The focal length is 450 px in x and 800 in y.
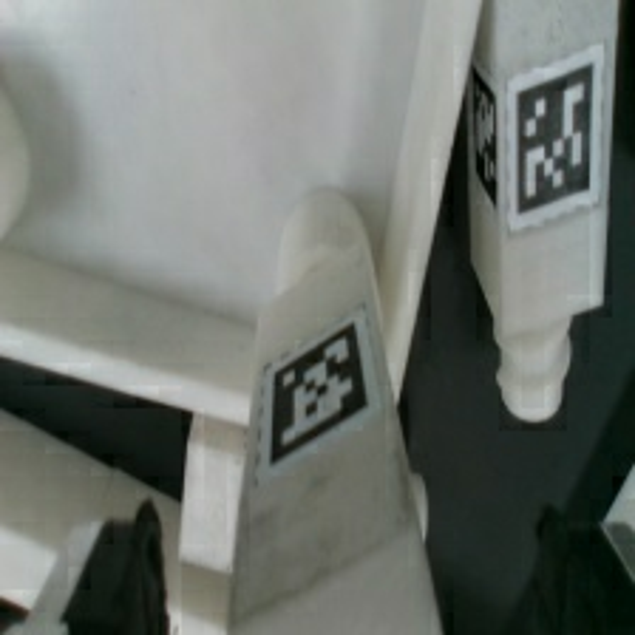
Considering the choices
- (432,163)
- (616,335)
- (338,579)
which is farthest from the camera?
(616,335)

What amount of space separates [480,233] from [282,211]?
0.213 ft

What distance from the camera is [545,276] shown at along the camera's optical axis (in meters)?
0.129

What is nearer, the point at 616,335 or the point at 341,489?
the point at 341,489

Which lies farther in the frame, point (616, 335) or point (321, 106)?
point (616, 335)

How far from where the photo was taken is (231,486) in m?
0.149

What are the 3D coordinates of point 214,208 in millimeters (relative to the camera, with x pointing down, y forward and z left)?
(-19, 149, 36)

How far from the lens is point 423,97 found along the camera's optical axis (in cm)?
13.3

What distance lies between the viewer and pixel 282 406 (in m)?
0.091

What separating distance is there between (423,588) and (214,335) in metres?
0.103

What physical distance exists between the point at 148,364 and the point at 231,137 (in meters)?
0.047

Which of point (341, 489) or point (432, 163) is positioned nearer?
point (341, 489)

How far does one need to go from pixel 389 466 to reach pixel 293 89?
8.9 cm

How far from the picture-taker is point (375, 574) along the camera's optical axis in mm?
63

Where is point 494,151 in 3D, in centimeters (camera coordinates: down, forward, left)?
(-2.4, 12.1, -4.7)

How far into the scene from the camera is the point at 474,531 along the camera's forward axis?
19.6 centimetres

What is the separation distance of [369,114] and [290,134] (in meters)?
0.026

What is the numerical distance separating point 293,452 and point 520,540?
155mm

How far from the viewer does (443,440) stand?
18.2cm

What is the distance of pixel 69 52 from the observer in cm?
13.3

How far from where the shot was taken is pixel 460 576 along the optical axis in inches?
8.00

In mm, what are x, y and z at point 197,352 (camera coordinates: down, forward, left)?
(7, 145, 40)

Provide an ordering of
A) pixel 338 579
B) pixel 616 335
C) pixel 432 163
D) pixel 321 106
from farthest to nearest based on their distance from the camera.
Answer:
pixel 616 335, pixel 321 106, pixel 432 163, pixel 338 579
